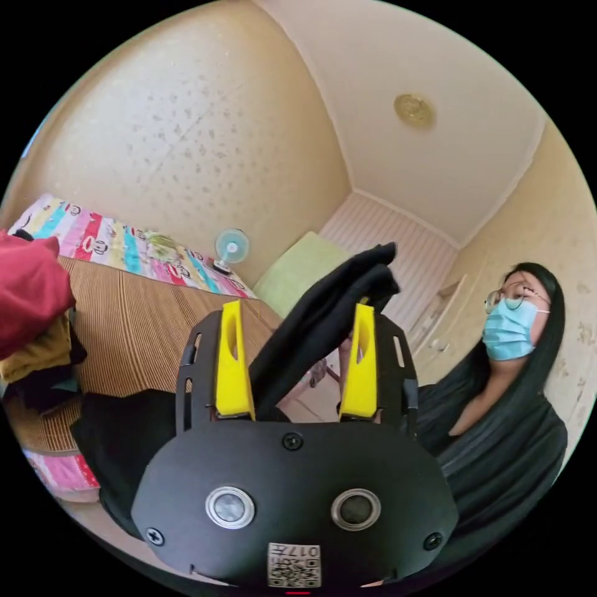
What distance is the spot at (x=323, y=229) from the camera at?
2.95 metres
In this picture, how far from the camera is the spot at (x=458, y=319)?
1.05 metres
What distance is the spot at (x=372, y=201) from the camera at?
2.72 metres
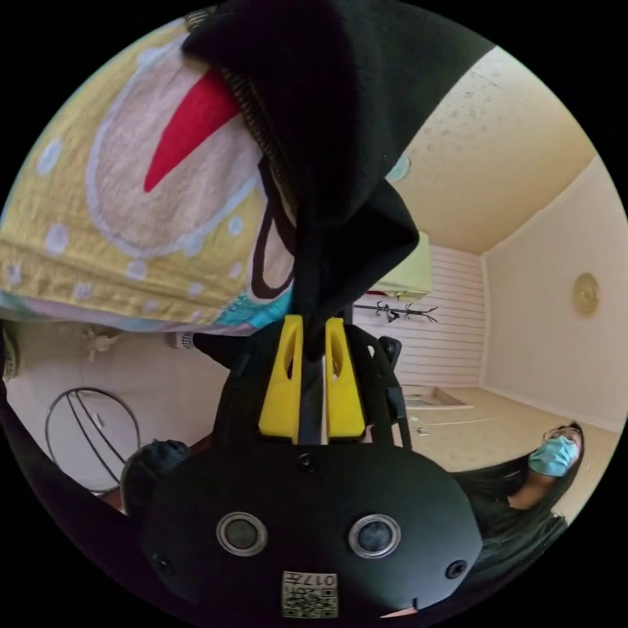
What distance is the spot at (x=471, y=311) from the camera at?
2.31 metres
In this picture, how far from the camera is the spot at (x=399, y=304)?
2.37 metres
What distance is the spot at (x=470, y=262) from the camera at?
2.35 metres
